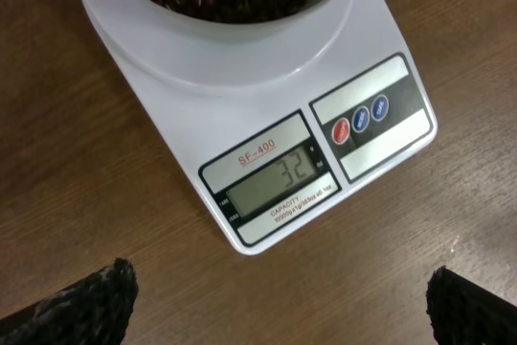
Q1. Tell me the gap between the fingertips and the scale at <285, 102>. Answer in a sentence.
A1. The scale at <285, 102> is located 110mm from the end effector's fingertips.

